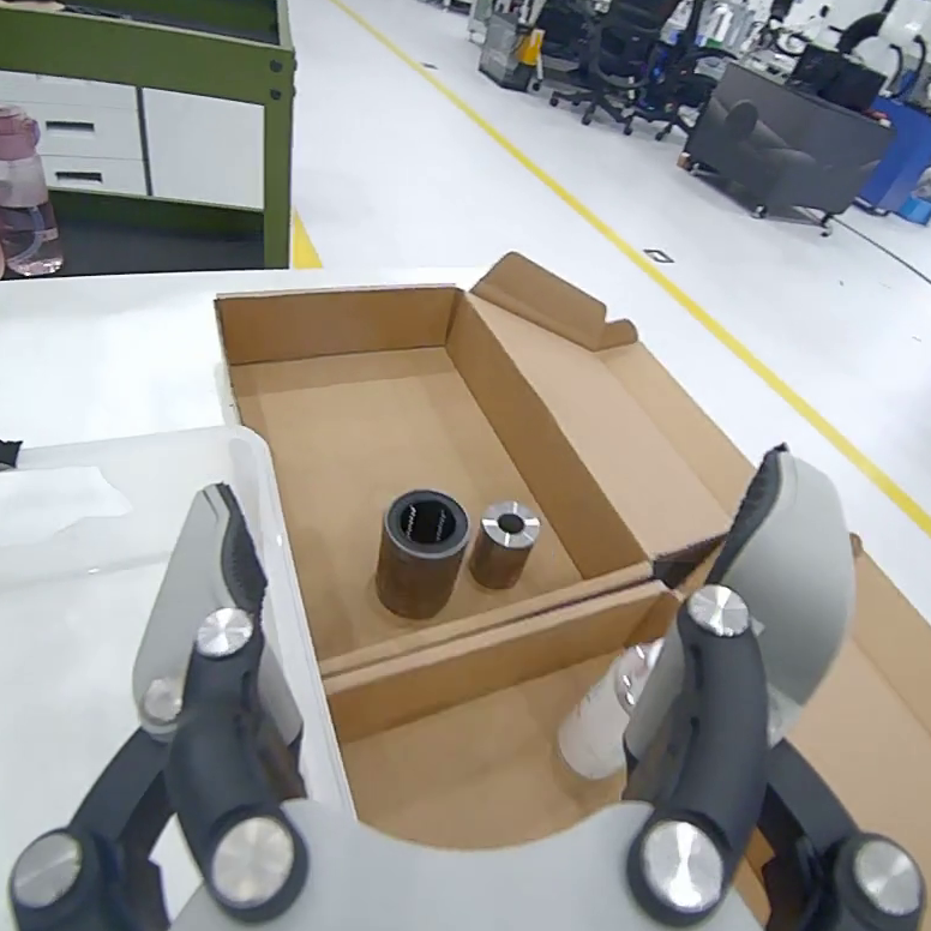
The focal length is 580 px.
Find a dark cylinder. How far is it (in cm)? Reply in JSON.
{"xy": [424, 553], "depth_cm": 32.3}
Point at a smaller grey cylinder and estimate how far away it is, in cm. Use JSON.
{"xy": [510, 544], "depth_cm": 36.7}
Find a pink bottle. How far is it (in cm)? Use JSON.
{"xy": [12, 193], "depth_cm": 72.8}
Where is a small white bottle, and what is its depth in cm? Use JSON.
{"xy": [592, 731], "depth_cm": 29.4}
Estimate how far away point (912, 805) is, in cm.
32.1
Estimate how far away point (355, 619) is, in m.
0.360
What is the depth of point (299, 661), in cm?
24.2
